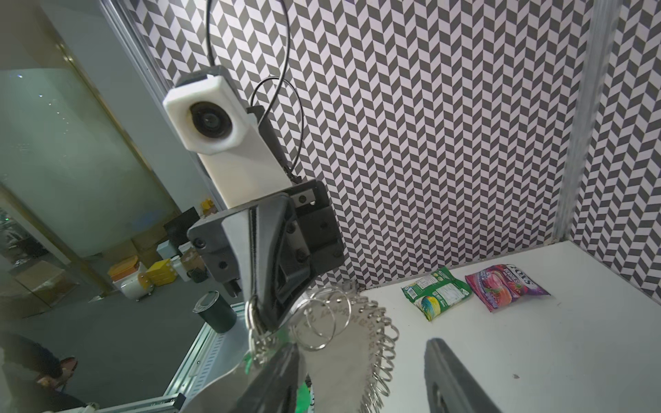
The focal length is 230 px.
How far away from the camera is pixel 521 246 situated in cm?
76.0

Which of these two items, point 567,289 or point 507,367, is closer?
point 507,367

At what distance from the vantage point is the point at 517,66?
0.519m

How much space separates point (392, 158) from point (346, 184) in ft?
0.451

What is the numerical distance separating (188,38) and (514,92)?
71.7cm

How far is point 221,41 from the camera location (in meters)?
0.468

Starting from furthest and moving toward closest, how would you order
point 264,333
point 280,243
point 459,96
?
point 459,96 → point 280,243 → point 264,333

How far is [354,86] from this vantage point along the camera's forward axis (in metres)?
0.519

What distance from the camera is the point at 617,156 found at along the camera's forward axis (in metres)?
0.533

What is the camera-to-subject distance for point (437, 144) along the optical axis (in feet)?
1.941

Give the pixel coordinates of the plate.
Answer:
(344, 357)

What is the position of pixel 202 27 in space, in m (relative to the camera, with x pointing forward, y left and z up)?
(0.454, 0.289, 0.348)

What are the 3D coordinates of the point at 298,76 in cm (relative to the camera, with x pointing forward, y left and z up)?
(50.3, 11.0, 28.6)

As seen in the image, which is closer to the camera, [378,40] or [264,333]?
[264,333]

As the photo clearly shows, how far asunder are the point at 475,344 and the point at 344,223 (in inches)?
16.97

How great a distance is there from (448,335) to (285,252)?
1.885ft

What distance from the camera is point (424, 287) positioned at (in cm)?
70.2

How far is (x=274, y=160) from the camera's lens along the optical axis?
0.169 meters
